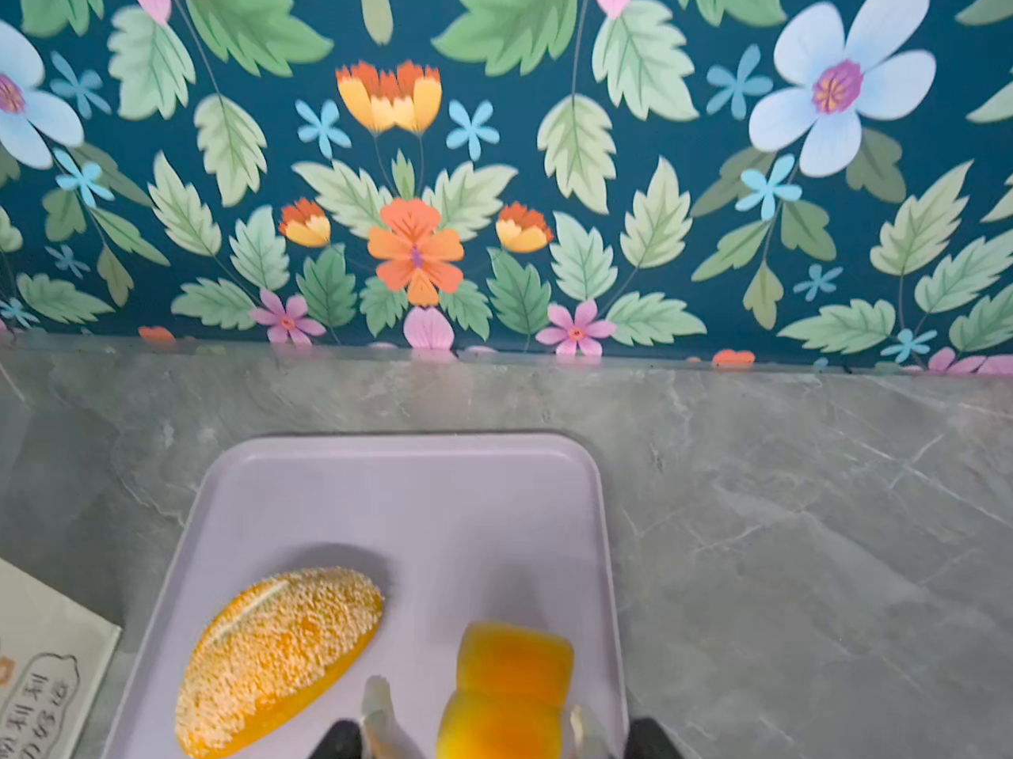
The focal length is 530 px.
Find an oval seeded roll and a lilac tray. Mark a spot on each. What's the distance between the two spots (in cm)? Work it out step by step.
Oval seeded roll: at (278, 647), depth ≈ 25.7 cm
Lilac tray: at (468, 518), depth ≈ 34.7 cm
Offset across the image ≈ 10.0 cm
Depth offset = 34.7 - 25.7 = 9.0 cm
Distance = √(offset across the image² + depth offset²) = √(10.0² + 9.0²) = 13.5 cm
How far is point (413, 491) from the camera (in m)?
0.360
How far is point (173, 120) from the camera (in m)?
0.337
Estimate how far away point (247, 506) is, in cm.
35.8
